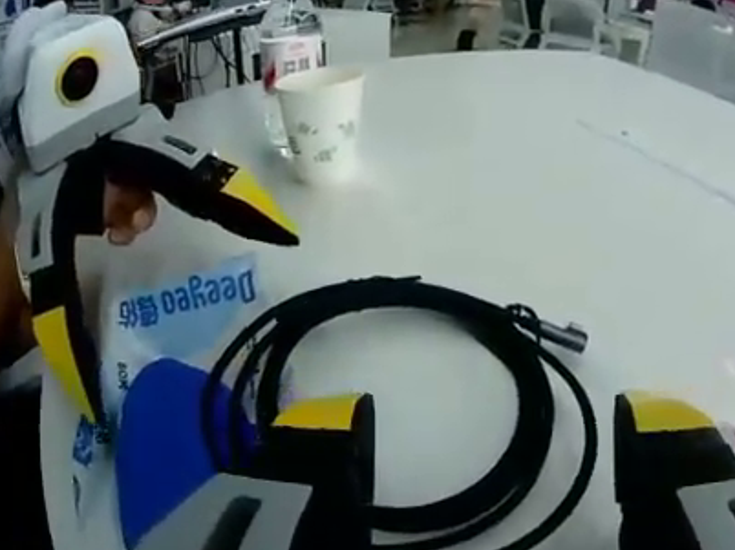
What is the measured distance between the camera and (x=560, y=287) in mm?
201

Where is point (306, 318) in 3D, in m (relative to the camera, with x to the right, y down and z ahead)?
(-0.029, 0.020, 0.176)

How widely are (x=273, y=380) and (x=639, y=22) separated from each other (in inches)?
163.73

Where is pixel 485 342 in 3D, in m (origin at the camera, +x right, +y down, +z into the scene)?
(0.055, 0.033, 0.179)

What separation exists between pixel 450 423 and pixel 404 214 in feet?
0.52

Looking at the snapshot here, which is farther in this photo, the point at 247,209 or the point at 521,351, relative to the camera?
the point at 247,209

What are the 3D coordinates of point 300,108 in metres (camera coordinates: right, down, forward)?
(-0.054, -0.115, 0.259)

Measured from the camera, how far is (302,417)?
0.323ft

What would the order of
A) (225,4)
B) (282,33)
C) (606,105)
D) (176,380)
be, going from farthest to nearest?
1. (225,4)
2. (606,105)
3. (282,33)
4. (176,380)

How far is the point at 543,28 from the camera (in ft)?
7.63

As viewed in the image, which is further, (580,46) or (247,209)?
(580,46)

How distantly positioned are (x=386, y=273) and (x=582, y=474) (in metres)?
0.15

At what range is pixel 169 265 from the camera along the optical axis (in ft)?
0.83

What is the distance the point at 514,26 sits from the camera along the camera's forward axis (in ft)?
9.28

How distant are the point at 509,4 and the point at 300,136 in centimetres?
371.8

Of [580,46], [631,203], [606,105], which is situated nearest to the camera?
[631,203]

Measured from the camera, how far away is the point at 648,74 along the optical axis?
666 millimetres

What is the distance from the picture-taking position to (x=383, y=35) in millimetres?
1873

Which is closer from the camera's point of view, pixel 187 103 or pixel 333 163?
pixel 333 163

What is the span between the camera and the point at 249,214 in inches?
7.47

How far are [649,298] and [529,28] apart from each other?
334.5cm

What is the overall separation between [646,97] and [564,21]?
8.214 feet

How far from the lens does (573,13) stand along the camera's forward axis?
210.7 cm
